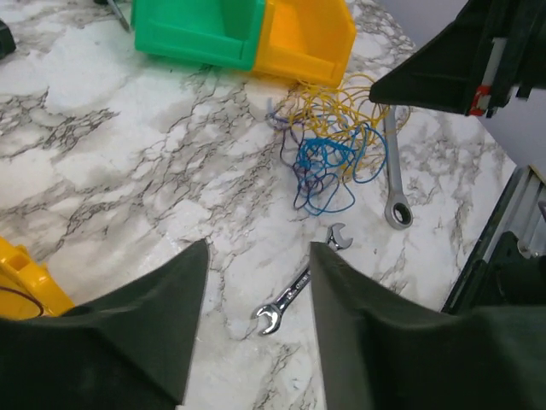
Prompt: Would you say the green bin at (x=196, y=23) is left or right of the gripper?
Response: left

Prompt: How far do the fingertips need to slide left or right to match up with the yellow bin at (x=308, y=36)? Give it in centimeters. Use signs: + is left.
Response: -5.2

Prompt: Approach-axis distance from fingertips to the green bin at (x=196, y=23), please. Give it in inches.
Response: 13.1

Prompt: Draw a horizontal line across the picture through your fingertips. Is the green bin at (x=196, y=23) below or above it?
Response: above

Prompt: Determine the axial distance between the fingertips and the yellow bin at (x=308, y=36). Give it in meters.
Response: 0.397

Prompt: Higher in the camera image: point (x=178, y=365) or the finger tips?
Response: the finger tips

